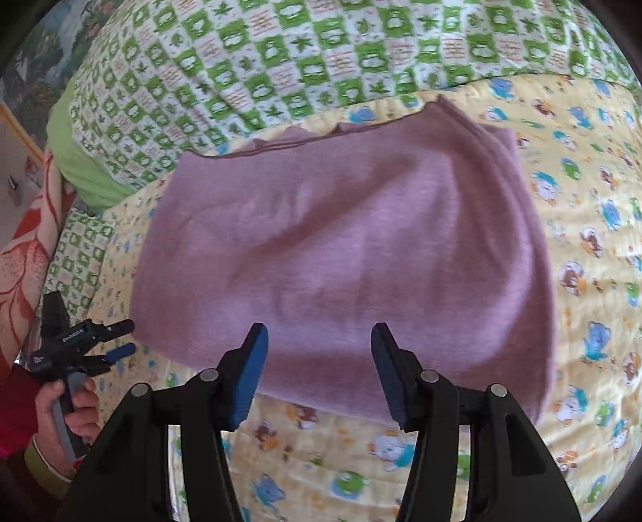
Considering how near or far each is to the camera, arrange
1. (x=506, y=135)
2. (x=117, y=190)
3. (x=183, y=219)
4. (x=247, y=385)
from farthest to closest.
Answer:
1. (x=117, y=190)
2. (x=183, y=219)
3. (x=506, y=135)
4. (x=247, y=385)

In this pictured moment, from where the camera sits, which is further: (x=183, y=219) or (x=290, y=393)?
(x=183, y=219)

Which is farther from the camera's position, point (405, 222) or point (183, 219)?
point (183, 219)

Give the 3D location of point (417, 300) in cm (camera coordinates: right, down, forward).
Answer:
(6.3, 2.3, 15.1)

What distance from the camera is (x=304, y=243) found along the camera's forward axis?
0.660 ft

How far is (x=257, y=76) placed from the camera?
0.26m

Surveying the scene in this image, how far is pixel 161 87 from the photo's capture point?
250 millimetres

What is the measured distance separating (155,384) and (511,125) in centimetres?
55.8

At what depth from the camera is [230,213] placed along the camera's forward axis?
0.26 meters

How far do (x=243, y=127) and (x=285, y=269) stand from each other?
0.934 feet

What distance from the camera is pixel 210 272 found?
0.24 m

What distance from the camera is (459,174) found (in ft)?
0.54

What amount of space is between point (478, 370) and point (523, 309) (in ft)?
0.16

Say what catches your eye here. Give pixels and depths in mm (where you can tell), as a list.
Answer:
- yellow cartoon-bear bedsheet [594,249]
- lime green cushion [76,161]
- red floral fabric [24,257]
- green-and-white checked pillow [281,60]: 240 mm
- mauve knit garment [345,249]: 185 mm

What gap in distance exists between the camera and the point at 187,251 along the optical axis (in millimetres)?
265

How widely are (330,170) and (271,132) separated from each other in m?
0.17

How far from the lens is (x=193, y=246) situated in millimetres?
263

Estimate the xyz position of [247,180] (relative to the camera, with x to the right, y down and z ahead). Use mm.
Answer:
(-87, -99, 273)
